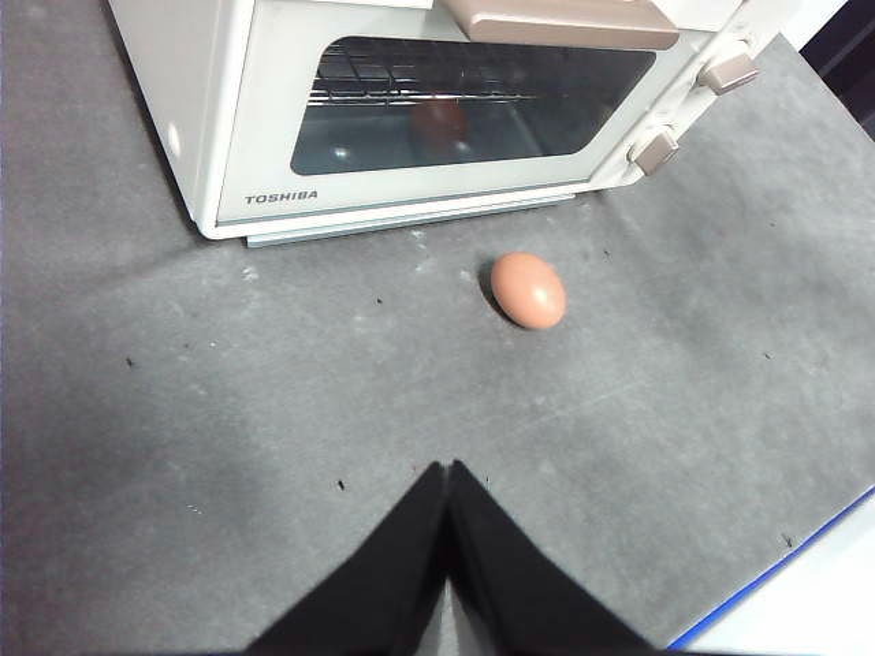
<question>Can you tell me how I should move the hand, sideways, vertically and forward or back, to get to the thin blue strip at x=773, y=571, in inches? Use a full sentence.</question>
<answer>The three-part move needed to put the fingertips on the thin blue strip at x=773, y=571 is 8.5 inches right, 9.0 inches down and 9.0 inches forward.</answer>
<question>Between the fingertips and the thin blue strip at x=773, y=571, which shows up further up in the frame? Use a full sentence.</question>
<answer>The fingertips are further up in the frame.</answer>
